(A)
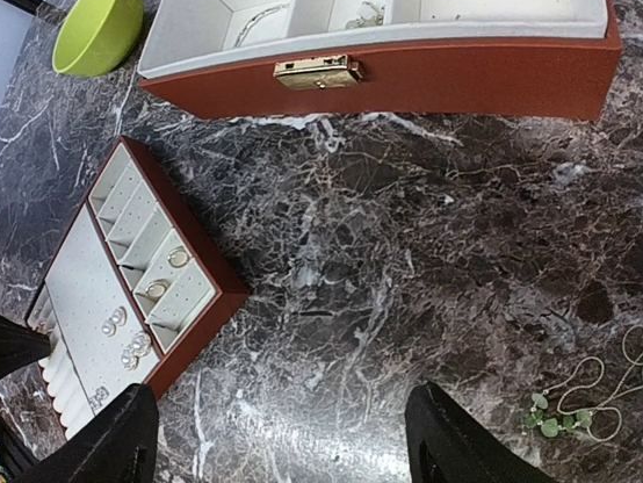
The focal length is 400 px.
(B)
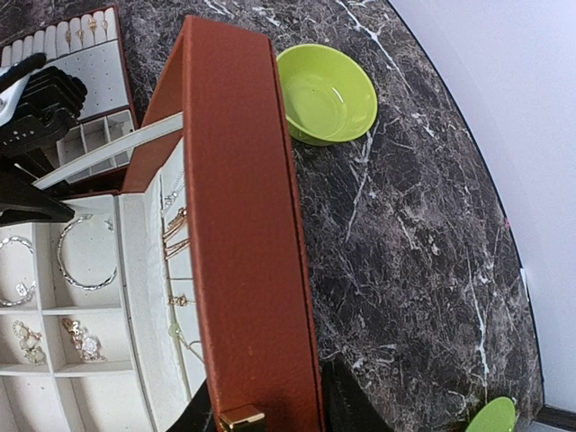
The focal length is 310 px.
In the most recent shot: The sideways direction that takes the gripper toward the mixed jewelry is left.
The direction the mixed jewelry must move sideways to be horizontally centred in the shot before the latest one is left.
